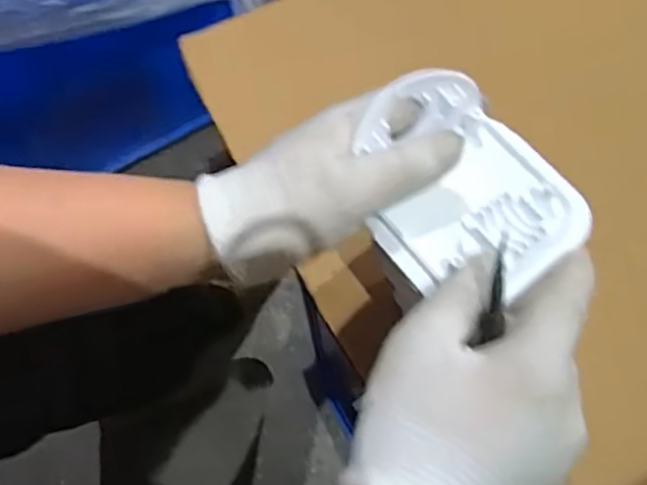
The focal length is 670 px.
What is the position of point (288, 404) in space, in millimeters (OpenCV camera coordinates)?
(-41, 189, 786)

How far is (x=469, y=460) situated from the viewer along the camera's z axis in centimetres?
23.2

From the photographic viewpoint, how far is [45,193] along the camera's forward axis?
305mm

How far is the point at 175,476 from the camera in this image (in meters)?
0.759

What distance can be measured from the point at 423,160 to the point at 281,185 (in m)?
0.063

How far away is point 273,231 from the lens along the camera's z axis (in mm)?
287

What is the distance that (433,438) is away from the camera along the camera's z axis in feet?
0.766

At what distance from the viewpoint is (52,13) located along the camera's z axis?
61.6 cm

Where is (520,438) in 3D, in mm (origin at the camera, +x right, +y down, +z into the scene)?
(70, 70, 235)

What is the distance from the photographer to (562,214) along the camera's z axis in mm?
306

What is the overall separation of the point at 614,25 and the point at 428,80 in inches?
19.32

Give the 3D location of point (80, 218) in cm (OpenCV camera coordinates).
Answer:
(-10.5, -1.1, 29.8)

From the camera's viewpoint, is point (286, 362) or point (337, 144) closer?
point (337, 144)

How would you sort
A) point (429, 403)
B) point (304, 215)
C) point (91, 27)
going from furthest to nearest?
point (91, 27), point (304, 215), point (429, 403)

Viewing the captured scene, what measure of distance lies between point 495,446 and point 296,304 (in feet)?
1.996

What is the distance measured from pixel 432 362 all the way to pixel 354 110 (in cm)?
12.3

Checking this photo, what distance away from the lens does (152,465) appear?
0.758 meters

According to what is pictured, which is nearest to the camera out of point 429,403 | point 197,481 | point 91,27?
point 429,403

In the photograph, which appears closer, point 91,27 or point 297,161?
point 297,161

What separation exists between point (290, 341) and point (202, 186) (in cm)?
52.7

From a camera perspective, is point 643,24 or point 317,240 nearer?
point 317,240

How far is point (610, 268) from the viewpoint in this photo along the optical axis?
2.554ft

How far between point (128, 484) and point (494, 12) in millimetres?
642
